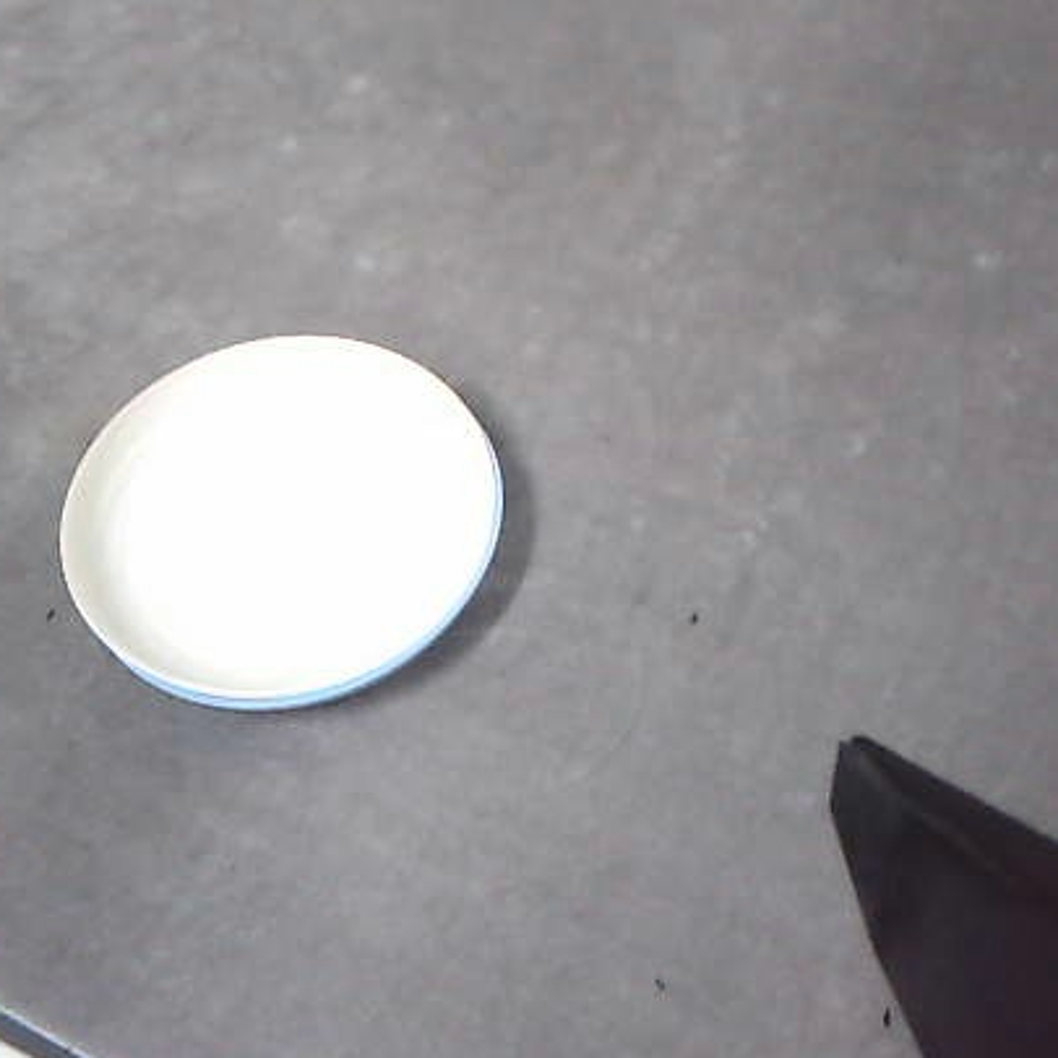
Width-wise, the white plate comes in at 20 cm.
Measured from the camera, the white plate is 56 cm away.
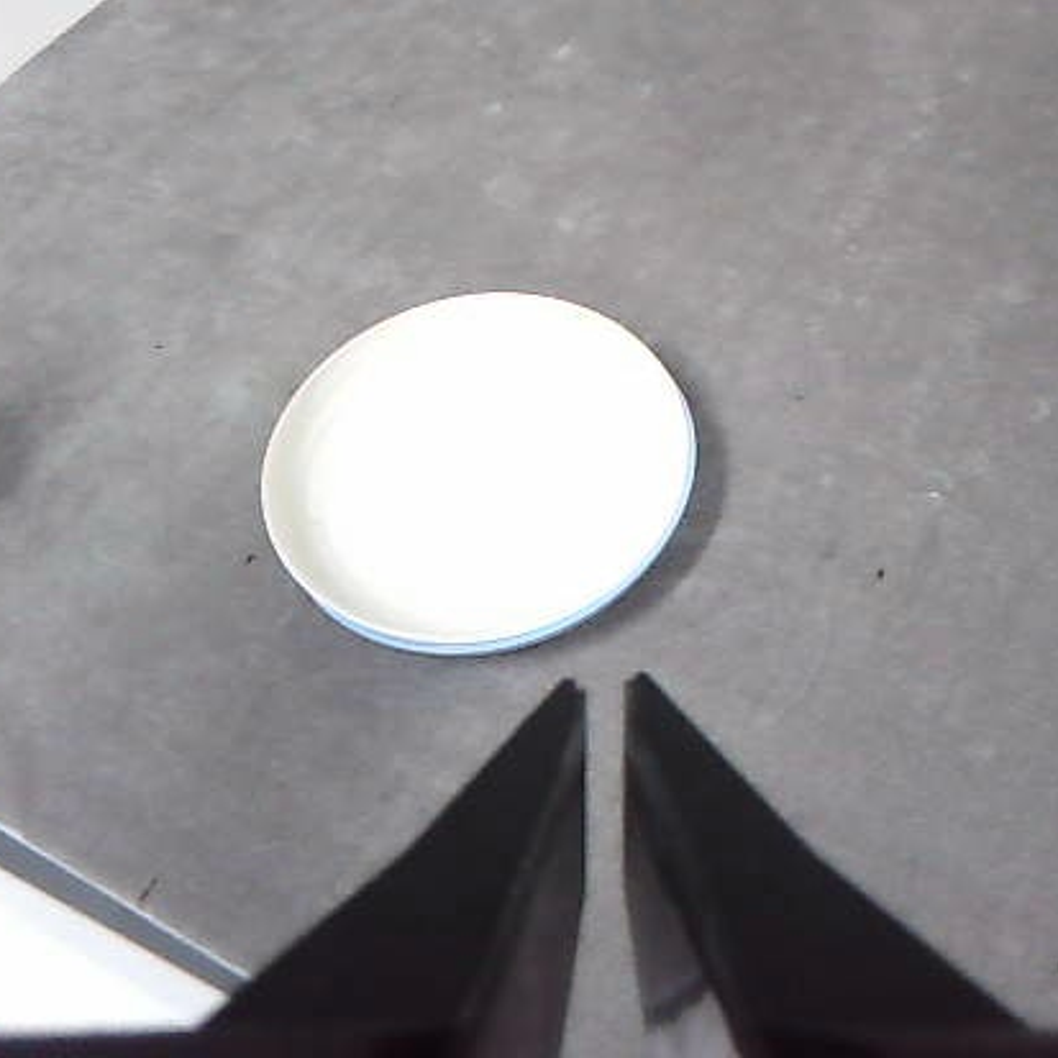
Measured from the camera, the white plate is 56 cm away.
